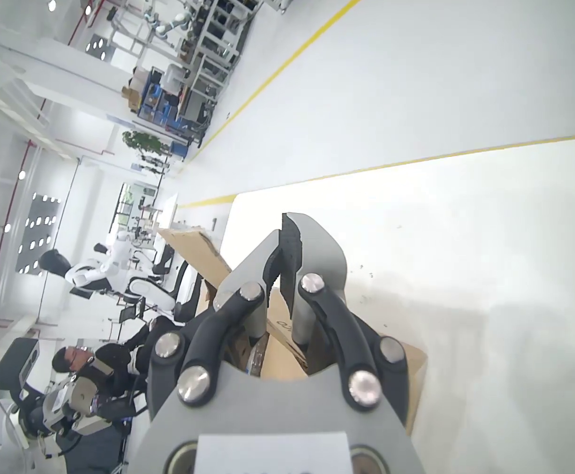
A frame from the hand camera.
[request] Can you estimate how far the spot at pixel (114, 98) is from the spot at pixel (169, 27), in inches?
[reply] 100.2 inches
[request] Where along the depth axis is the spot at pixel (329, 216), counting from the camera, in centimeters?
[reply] 40.3 centimeters
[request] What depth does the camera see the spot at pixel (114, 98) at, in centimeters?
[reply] 488.7 centimeters
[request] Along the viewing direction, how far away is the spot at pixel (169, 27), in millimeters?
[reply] 3401 millimeters
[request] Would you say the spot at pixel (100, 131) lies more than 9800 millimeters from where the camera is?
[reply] No
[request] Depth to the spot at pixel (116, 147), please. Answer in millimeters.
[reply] 6336 millimeters
